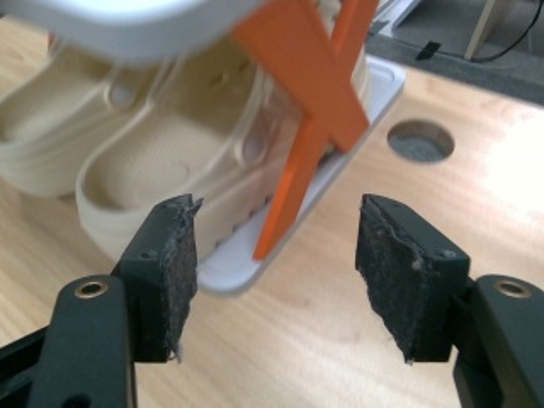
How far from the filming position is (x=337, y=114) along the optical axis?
218 millimetres

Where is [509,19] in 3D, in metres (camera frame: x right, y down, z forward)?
(0.961, -0.750, 1.562)

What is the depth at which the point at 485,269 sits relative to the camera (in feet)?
0.756

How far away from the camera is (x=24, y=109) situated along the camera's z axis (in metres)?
0.263

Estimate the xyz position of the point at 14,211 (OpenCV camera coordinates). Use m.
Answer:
(-0.202, 0.006, 0.274)

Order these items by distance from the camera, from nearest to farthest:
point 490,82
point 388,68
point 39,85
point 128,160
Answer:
1. point 128,160
2. point 39,85
3. point 388,68
4. point 490,82

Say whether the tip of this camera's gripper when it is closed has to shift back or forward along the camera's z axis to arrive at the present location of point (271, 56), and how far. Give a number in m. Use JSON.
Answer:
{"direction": "forward", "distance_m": 0.020}

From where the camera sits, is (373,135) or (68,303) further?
(373,135)

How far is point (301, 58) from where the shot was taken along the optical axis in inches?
5.95

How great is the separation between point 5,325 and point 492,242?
312 millimetres

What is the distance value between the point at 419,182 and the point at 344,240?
75mm

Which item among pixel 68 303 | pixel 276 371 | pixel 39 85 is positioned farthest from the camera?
pixel 39 85

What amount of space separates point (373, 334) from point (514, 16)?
1.850 meters

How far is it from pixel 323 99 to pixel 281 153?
5.1 centimetres

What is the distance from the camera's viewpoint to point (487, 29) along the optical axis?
1410mm

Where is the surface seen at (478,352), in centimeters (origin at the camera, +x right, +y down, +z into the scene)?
(3.9, 2.8, 7.1)

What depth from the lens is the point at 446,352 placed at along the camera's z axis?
83 millimetres

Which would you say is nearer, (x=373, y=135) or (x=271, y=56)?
(x=271, y=56)

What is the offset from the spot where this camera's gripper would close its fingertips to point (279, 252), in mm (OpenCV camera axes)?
(4, 23, 130)

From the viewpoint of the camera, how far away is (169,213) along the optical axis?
0.093 m

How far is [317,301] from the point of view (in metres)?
0.222

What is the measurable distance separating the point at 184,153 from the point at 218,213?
56 millimetres

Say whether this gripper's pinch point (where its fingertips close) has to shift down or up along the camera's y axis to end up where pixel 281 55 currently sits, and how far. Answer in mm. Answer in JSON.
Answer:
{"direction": "up", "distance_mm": 64}

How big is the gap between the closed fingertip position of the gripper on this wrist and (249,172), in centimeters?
11.1

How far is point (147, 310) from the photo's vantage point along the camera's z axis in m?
0.074

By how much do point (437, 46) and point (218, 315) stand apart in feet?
5.132

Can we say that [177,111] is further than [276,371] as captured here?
Yes
